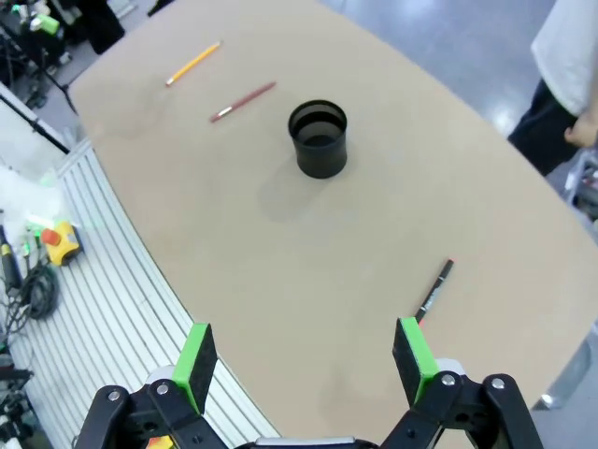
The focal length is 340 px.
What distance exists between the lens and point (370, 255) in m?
0.495

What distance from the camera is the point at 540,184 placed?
485 mm

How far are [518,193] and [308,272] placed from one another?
376mm

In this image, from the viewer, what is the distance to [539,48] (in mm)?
645

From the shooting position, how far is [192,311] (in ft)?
1.656

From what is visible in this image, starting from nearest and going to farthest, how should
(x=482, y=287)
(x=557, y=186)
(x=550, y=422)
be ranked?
(x=482, y=287) < (x=550, y=422) < (x=557, y=186)

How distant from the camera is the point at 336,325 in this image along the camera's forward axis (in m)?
0.474

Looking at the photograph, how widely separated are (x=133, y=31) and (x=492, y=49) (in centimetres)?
203.3

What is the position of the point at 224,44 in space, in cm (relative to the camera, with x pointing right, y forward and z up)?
(-16.4, 65.7, 41.3)

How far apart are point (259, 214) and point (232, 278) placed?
109 mm

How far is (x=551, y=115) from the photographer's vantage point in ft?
2.305

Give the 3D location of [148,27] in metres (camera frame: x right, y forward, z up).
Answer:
(-0.400, 0.723, 0.542)

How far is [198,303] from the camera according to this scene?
507mm

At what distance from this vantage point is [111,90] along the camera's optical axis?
0.668 meters

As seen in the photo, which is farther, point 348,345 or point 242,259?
point 242,259

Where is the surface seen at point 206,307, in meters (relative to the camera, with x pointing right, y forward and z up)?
(-0.144, 0.505, -0.116)

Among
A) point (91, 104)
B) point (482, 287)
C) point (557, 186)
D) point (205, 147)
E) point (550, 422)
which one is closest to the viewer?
point (482, 287)

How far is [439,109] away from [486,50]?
1.729 meters

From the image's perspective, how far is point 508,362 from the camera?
1.379 ft

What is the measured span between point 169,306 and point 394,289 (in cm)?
44.4

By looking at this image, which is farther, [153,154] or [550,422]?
[550,422]

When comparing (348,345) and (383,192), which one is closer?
(348,345)

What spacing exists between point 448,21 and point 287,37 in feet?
5.992
